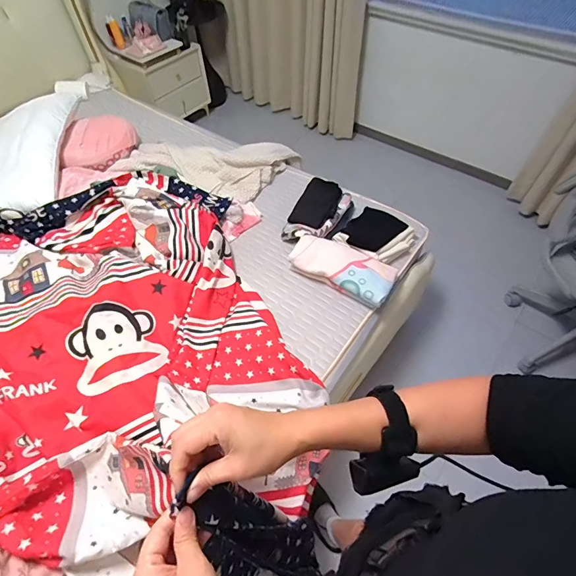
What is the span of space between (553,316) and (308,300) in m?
1.083

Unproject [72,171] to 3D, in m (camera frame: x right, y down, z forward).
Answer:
(-0.785, -0.425, 1.402)

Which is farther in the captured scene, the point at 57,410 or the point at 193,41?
the point at 193,41

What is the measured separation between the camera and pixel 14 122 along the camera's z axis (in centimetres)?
143.5

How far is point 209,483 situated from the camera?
0.349 metres

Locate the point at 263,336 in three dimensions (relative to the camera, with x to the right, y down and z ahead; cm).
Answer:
(-6.6, 13.2, 105.0)

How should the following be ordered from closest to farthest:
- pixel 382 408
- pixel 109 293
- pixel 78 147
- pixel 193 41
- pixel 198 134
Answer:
1. pixel 382 408
2. pixel 109 293
3. pixel 78 147
4. pixel 198 134
5. pixel 193 41

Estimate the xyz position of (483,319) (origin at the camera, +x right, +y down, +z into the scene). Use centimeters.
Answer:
(77.8, 12.7, 152.8)

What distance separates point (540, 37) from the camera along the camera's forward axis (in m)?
1.581

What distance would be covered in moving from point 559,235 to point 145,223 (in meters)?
1.346

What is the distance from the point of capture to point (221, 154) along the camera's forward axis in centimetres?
147.2

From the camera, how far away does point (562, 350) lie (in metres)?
1.433

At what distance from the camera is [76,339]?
99.4cm

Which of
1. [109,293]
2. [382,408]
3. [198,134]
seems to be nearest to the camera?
[382,408]

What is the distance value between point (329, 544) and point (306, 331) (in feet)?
2.074

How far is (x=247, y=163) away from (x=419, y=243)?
2.299 feet

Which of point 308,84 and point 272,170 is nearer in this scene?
point 272,170

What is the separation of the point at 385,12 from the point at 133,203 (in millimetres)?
1715

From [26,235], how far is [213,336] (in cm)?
72.1

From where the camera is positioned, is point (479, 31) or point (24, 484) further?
point (479, 31)

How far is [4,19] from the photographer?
5.250 feet

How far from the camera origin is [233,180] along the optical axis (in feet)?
4.752

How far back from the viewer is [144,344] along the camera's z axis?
100.5 centimetres
